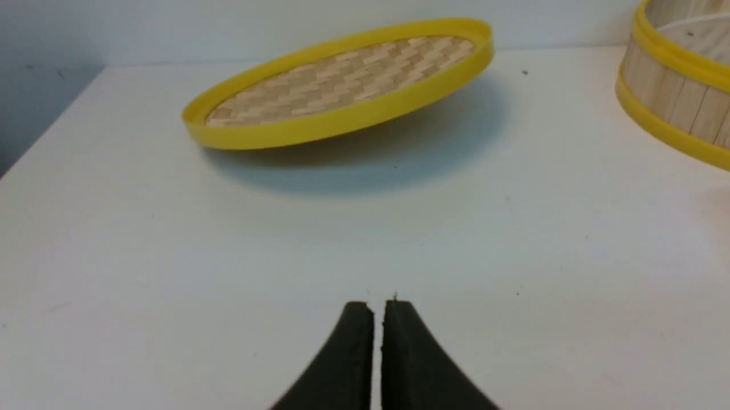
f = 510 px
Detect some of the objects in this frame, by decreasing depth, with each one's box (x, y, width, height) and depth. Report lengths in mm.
1. yellow woven bamboo tray: [182, 19, 312, 131]; 485 mm
2. yellow woven bamboo tray: [617, 0, 113, 170]; 388 mm

